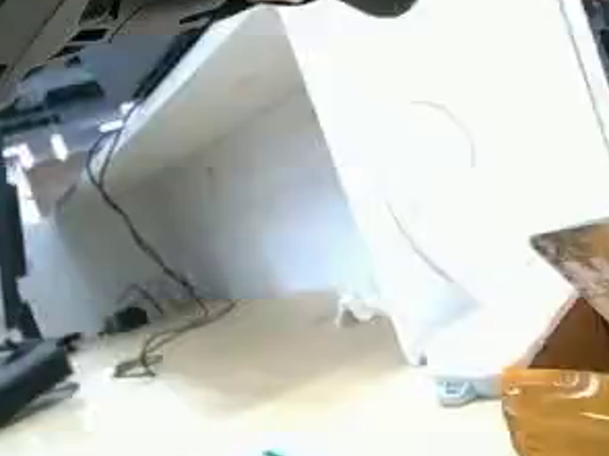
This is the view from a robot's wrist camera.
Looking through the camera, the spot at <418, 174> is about 50.7cm away.
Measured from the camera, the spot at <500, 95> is 53.1cm away.
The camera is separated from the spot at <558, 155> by 54.1cm.
